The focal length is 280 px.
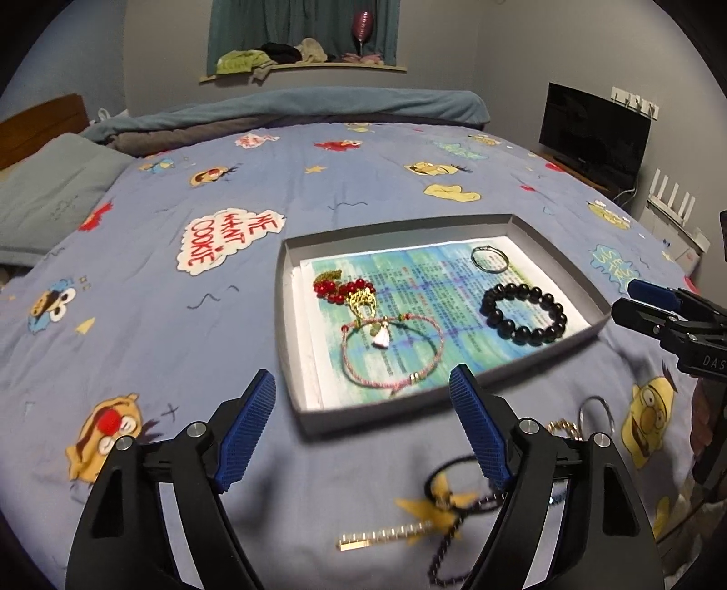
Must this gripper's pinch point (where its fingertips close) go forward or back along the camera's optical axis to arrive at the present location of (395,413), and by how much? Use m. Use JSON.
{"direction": "forward", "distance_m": 0.030}

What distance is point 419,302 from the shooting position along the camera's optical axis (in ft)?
0.82

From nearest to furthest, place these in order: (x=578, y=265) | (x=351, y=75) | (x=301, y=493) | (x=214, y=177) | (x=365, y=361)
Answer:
(x=301, y=493), (x=365, y=361), (x=578, y=265), (x=214, y=177), (x=351, y=75)

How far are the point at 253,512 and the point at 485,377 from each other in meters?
0.17

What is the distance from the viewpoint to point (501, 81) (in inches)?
58.34

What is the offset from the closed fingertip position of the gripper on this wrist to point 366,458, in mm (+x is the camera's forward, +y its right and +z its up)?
(21, 2, -62)

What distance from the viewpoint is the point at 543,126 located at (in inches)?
48.03

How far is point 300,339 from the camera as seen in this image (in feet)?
0.72

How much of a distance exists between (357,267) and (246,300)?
0.383ft

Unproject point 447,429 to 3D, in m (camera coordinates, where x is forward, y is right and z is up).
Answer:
(0.164, 0.055, -0.085)

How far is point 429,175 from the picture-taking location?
0.50 meters

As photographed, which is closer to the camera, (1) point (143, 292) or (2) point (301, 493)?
(2) point (301, 493)

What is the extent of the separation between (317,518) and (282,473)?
0.04 metres

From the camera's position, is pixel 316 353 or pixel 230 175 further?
pixel 230 175

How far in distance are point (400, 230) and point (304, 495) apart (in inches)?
10.44

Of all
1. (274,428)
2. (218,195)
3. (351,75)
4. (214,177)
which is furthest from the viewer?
(351,75)

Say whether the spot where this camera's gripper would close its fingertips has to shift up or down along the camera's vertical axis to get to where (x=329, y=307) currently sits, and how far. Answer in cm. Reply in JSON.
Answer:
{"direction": "up", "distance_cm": 2.8}

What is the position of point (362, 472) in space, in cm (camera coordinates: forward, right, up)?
(14.5, 0.0, -10.4)

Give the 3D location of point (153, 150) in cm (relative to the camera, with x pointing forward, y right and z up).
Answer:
(72.8, -79.8, 56.9)

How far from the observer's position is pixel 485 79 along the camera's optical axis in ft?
5.38

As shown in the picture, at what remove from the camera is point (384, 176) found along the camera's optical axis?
487 millimetres

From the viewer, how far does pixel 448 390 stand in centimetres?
15.7

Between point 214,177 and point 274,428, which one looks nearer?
point 274,428

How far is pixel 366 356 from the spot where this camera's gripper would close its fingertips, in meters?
0.08

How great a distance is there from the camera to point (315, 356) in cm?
20.6

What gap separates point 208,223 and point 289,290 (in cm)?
21.5

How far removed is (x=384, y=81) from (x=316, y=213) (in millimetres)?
2159
